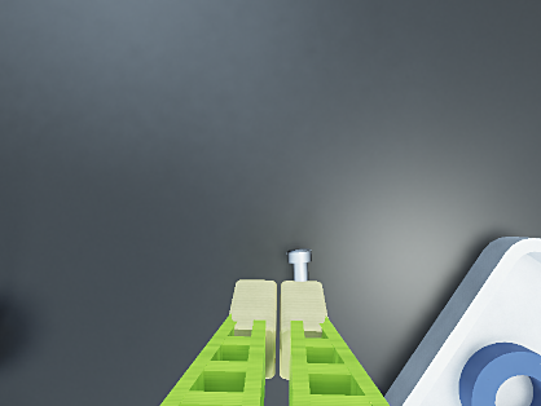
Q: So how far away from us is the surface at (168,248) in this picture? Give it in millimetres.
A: 279 millimeters
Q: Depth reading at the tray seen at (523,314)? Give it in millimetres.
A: 264 millimeters
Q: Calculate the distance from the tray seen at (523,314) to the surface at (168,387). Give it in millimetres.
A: 228 millimeters
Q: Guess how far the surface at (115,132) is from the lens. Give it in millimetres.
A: 284 millimeters
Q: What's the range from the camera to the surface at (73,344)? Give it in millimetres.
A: 279 millimeters
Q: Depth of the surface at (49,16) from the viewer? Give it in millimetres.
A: 290 millimeters
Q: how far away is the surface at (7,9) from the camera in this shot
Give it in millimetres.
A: 291 millimeters
